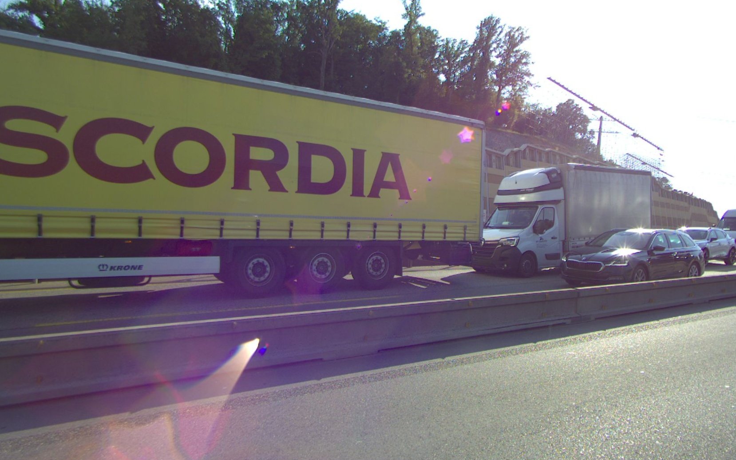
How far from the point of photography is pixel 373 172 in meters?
9.49

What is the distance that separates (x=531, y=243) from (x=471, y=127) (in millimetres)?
3923

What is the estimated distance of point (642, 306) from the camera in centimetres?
779

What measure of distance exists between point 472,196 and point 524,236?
2.58 metres

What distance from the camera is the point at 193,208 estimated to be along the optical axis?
7726 mm

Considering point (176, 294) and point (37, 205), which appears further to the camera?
point (176, 294)

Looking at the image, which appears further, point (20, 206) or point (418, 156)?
point (418, 156)

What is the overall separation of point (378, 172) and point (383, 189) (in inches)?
15.2

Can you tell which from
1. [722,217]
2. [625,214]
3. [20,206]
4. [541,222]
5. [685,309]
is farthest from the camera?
[722,217]

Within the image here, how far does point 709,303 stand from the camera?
8.15m

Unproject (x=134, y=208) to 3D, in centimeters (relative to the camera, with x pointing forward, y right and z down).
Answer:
(726, -381, -34)

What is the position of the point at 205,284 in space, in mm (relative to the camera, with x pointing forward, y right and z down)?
(9703, -3552, 1145)

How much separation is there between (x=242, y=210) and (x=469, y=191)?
5.65m

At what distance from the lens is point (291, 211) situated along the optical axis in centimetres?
860

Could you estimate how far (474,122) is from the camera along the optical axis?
35.9ft

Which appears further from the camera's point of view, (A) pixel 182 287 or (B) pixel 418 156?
(B) pixel 418 156

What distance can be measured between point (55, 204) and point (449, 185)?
7.75m

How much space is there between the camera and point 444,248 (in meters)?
10.5

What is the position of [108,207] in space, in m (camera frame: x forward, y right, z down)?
(7.08, -4.13, -0.34)

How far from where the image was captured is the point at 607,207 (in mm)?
14216

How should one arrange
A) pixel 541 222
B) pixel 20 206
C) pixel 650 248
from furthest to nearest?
pixel 541 222, pixel 650 248, pixel 20 206

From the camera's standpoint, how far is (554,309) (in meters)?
6.63

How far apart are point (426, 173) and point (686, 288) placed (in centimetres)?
576
